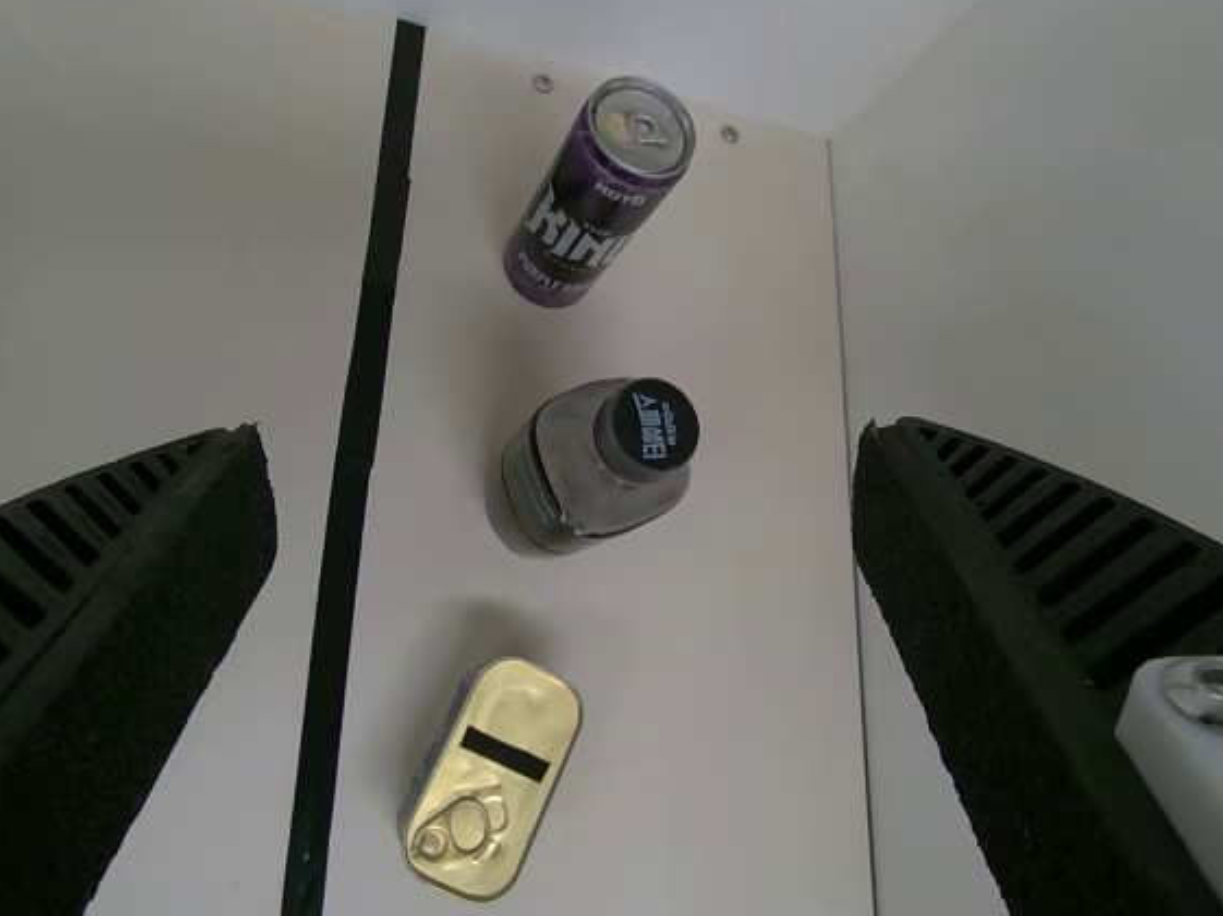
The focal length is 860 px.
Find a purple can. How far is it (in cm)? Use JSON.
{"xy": [631, 142], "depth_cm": 39.5}
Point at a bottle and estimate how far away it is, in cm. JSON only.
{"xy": [596, 467], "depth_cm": 34.9}
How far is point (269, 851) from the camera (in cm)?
38.5
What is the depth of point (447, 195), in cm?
52.0
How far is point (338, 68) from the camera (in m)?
0.519
